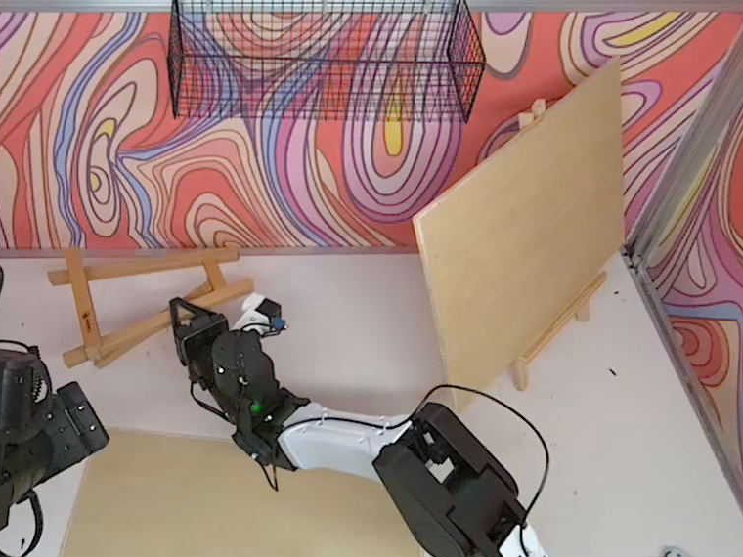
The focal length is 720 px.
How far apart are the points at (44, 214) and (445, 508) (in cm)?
85.0
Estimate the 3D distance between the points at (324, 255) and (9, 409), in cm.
80.8
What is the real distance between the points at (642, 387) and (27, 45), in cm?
100.4
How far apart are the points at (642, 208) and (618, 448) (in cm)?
45.1
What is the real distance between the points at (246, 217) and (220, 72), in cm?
26.5
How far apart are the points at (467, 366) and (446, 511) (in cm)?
28.1
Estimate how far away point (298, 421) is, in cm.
79.6
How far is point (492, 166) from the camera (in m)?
0.829
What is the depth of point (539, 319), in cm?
101.7
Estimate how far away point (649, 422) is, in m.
1.023
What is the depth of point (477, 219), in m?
0.826
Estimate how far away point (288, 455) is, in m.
0.805
